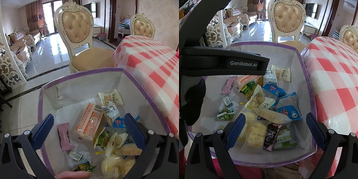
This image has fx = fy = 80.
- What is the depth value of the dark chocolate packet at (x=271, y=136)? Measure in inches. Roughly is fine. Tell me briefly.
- Depth: 7 in.
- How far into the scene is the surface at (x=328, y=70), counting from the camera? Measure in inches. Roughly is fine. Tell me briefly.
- About 7 in.
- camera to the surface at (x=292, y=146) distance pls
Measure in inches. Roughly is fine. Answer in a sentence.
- It's 7 in away.
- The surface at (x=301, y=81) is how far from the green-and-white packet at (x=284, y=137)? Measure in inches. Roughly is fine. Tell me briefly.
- About 6 in apart.
